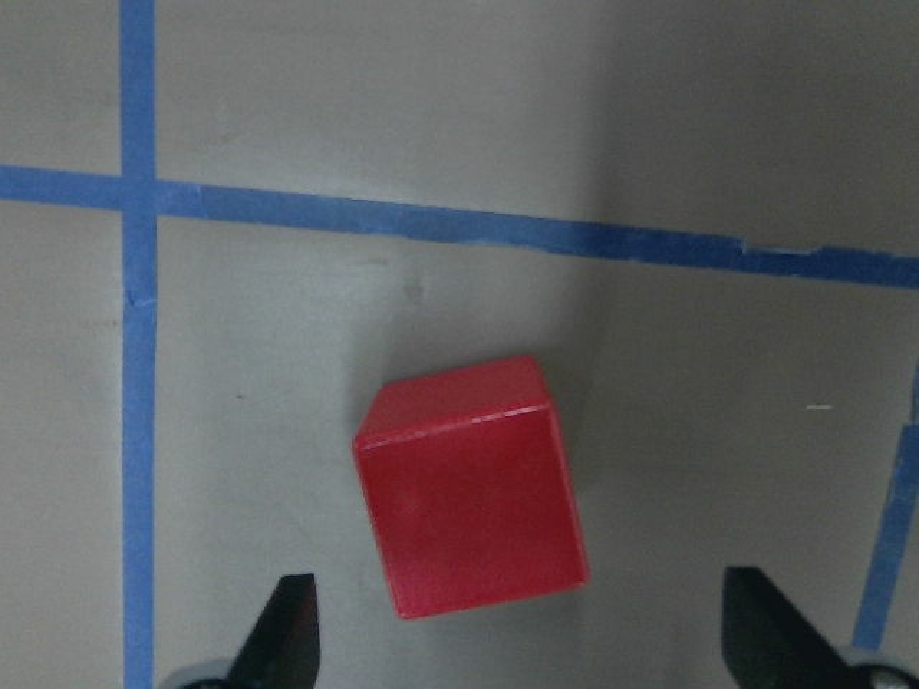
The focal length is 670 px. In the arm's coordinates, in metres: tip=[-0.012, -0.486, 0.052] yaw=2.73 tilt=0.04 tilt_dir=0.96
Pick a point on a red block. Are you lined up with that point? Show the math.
Red block: at (473, 490)
Spot straight below the gripper: (514, 583)
Error right in the picture ≈ -0.009 m
Error up in the picture ≈ 0.024 m
Picture right, in the arm's axes = (cos(yaw), sin(yaw)) = (cos(2.73), sin(2.73)) = (-0.916, 0.400)
Picture up, in the arm's axes = (-sin(yaw), cos(yaw)) = (-0.400, -0.916)
Move = error right * picture right + error up * picture up = -0.009 * (-0.916, 0.400) + 0.024 * (-0.400, -0.916) = (-0.001, -0.026) m
Target = tip + move = (-0.012, -0.486) + (-0.001, -0.026) = (-0.013, -0.512) m
Distance to move = sqrt((-0.001)^2 + (-0.026)^2) = 0.026 m
Lined up (within 0.02 m)? 0.026 >= 0.02, so no
